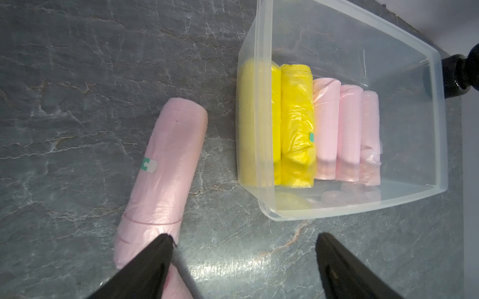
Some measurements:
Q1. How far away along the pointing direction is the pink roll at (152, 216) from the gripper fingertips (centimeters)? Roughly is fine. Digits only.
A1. 4

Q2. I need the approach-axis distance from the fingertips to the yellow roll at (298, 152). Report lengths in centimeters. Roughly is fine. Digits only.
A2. 11

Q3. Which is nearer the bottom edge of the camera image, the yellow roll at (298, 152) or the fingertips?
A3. the fingertips

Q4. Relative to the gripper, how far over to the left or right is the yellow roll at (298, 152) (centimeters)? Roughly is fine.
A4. 7 right

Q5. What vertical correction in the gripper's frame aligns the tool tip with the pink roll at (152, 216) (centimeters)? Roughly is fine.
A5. 2 down

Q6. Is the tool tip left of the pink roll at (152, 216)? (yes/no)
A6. no

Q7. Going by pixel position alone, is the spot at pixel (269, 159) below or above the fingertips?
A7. above

